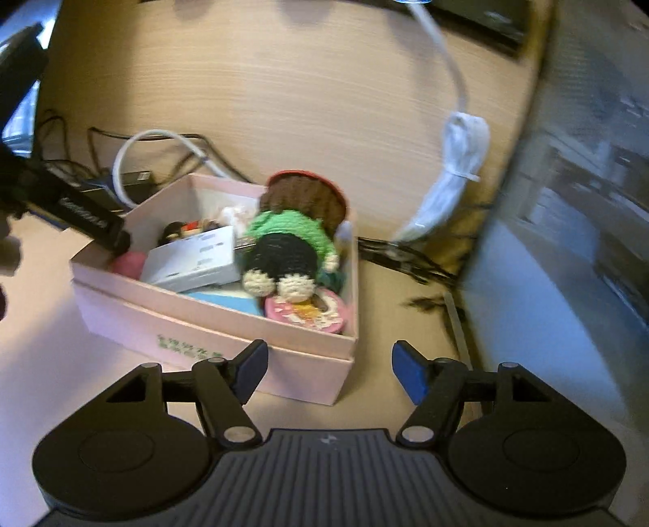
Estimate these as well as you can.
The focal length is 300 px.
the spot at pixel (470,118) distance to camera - 0.247 m
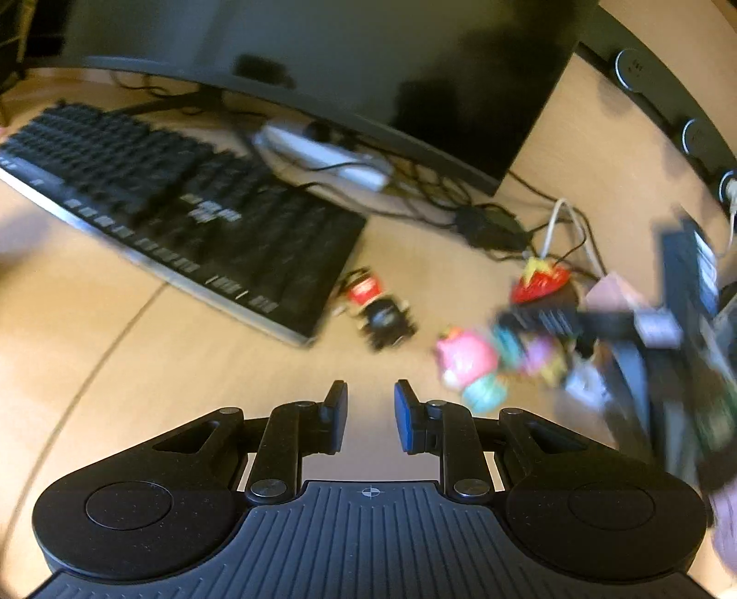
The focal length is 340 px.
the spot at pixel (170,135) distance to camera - 0.253 m
